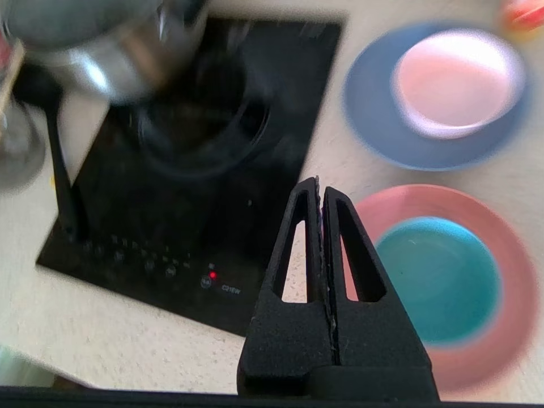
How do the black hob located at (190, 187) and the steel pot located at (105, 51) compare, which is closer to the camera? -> The steel pot is nearer the lens.
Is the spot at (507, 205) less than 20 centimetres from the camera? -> no
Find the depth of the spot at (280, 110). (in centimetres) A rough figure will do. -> Looks like 45 centimetres.
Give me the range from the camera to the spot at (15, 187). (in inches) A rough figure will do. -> 21 inches or so.
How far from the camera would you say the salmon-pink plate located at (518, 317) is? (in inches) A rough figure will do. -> Looks like 12 inches.
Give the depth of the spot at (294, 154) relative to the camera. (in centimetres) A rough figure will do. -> Approximately 43 centimetres.
